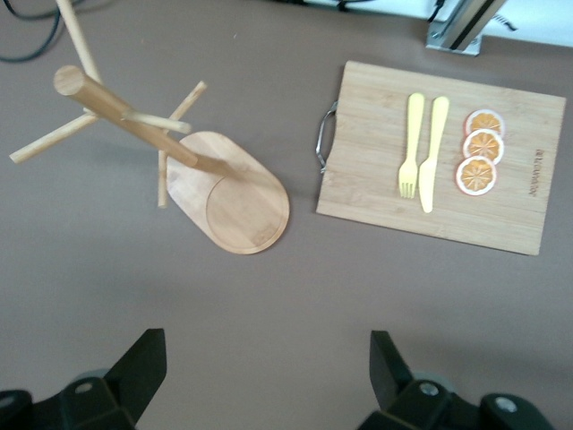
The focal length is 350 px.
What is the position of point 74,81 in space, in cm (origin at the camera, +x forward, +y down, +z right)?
(26.7, -10.7, -16.7)

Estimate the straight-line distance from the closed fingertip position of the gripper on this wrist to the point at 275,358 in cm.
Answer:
39.4

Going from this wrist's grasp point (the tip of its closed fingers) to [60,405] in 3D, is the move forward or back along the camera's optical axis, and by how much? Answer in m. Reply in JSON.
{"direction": "back", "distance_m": 0.064}

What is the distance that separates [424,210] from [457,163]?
85 millimetres

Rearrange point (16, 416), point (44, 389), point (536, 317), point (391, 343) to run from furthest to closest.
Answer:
point (44, 389), point (536, 317), point (391, 343), point (16, 416)

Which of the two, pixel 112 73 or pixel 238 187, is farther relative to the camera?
pixel 112 73

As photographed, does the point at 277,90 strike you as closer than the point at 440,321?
No

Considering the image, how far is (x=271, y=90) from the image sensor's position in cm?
55.1

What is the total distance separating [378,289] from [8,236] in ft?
1.972

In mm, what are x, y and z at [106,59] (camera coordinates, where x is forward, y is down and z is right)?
(572, -264, -303)

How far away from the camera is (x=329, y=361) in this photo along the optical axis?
0.523 meters

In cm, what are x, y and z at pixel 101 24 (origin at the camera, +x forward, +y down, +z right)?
(57.6, -32.5, -31.5)

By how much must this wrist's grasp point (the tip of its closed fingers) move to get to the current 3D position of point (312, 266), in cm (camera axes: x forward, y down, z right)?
(36.8, 1.1, 4.6)

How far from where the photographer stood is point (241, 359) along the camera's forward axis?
0.531 m

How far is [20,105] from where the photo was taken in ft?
1.893

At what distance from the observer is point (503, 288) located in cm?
51.4

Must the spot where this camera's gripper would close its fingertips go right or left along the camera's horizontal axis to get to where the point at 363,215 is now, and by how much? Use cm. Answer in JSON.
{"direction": "right", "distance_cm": 12.1}

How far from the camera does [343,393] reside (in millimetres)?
519

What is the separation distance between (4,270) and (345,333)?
55.6 cm

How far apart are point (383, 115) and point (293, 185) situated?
0.173 m

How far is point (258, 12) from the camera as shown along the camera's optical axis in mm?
560

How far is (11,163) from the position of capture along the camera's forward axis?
1.875 feet

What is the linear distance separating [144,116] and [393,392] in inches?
11.68

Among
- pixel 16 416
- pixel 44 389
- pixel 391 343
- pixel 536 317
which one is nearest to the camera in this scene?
pixel 16 416

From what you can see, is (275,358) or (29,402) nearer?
(29,402)

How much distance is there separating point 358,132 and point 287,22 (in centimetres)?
21.6

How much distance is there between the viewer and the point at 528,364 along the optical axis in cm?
50.6
